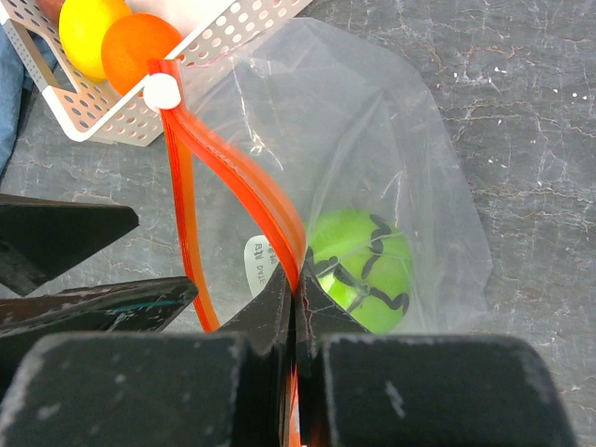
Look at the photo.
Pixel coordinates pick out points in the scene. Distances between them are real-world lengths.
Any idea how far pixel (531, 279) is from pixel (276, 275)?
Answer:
25.6 centimeters
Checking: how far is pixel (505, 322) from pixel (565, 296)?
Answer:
4.9 centimeters
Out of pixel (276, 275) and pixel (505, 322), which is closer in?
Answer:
pixel (276, 275)
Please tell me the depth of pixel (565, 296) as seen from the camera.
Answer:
28.4 centimeters
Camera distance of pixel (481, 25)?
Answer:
29.9 centimeters
